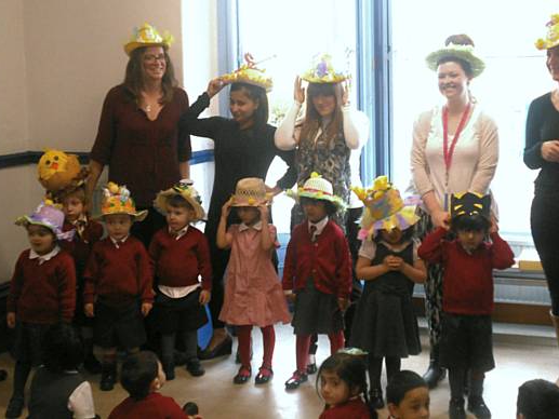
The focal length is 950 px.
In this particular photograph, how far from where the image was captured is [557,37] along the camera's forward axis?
13.2 feet

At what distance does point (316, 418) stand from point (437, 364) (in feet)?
2.36

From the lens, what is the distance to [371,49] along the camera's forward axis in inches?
215

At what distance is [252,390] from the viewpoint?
4.49 metres

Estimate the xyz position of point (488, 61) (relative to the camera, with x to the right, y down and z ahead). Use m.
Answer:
(1.15, -0.82, 5.27)

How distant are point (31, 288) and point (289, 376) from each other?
4.27 ft

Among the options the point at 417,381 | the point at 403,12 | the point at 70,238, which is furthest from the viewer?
the point at 403,12

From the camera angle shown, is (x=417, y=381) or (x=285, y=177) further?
(x=285, y=177)

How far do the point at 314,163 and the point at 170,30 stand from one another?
3.84 ft

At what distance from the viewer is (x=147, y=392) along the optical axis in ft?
10.2

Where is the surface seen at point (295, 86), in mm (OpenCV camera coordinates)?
(80, -606, 4711)

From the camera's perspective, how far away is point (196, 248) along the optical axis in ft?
15.2

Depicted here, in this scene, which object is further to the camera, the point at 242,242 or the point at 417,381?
the point at 242,242

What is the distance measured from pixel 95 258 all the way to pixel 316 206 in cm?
110

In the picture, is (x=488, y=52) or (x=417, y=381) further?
(x=488, y=52)

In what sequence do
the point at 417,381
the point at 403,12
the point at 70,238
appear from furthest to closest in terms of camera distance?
the point at 403,12 > the point at 70,238 > the point at 417,381

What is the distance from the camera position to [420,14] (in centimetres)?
539

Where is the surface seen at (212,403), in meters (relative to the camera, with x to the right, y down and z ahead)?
(-0.30, 0.88, 4.33)

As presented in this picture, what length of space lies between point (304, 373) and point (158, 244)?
940mm

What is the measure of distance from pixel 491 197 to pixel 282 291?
1090mm

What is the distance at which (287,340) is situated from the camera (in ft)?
17.3

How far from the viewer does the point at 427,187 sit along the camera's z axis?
429 centimetres

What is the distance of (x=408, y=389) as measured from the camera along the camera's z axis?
303 cm
